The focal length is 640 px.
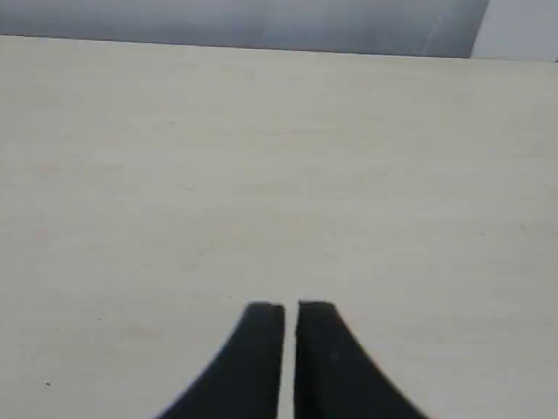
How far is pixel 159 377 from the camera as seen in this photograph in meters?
0.320

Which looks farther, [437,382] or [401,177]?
[401,177]

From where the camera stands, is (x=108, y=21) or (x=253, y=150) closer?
(x=253, y=150)

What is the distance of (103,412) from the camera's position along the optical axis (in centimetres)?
30.1

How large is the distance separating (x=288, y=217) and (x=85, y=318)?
155 mm

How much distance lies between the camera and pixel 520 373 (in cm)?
34.4

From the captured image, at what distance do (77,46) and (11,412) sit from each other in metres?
0.445

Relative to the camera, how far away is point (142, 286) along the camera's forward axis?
373 mm

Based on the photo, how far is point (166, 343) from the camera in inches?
13.34

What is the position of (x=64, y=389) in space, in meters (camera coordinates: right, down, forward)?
(-0.102, 0.086, 0.309)

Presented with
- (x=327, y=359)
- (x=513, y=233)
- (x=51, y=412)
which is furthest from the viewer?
(x=513, y=233)

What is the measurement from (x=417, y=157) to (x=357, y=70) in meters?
0.172

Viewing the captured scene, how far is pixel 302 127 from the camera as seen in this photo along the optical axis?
55.2 centimetres

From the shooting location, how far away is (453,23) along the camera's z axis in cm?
73.9

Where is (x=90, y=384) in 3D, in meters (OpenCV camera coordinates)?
(-0.091, 0.085, 0.313)

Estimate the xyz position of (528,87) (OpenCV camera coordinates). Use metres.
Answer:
(0.259, -0.127, 0.671)

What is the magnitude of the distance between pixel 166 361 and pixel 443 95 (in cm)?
42.0

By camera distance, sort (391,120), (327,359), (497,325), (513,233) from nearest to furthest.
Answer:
(327,359), (497,325), (513,233), (391,120)

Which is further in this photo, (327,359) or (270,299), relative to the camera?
(270,299)

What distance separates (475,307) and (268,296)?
0.407ft

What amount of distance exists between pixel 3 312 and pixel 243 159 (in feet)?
0.706

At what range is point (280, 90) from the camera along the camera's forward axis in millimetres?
611

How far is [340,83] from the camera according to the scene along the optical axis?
63.7 centimetres
